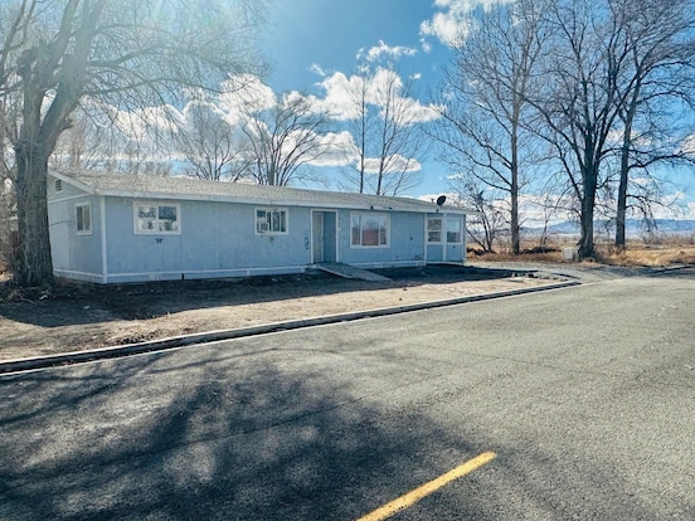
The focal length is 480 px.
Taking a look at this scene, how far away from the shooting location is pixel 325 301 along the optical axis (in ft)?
37.0

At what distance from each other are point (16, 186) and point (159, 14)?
5.79m

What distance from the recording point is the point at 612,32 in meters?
28.4

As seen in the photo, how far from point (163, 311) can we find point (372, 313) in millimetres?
4290

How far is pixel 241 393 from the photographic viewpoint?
4.68 metres

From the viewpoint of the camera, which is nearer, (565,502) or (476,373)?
(565,502)

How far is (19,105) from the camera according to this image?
532 inches

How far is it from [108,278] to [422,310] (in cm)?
850

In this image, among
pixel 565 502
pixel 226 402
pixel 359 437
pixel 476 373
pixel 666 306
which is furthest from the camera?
pixel 666 306

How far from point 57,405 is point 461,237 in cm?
2191

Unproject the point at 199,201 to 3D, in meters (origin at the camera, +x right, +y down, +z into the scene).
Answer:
(-4.50, -1.77, 14.39)

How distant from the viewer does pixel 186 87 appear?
1253cm

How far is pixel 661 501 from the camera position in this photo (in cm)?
273

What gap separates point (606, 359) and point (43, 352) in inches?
283

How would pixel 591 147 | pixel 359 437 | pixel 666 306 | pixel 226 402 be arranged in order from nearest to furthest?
pixel 359 437, pixel 226 402, pixel 666 306, pixel 591 147

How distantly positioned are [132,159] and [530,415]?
15.3 m

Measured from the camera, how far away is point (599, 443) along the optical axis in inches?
137

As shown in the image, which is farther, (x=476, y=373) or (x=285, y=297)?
(x=285, y=297)

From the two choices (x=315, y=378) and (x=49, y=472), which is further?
(x=315, y=378)

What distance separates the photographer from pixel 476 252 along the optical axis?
109 ft

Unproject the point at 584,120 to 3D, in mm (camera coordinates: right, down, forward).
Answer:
(14250, -8423, 29507)

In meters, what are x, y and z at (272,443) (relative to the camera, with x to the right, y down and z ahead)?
(-0.56, 1.36, 3.50)

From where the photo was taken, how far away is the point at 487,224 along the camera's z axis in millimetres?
34345
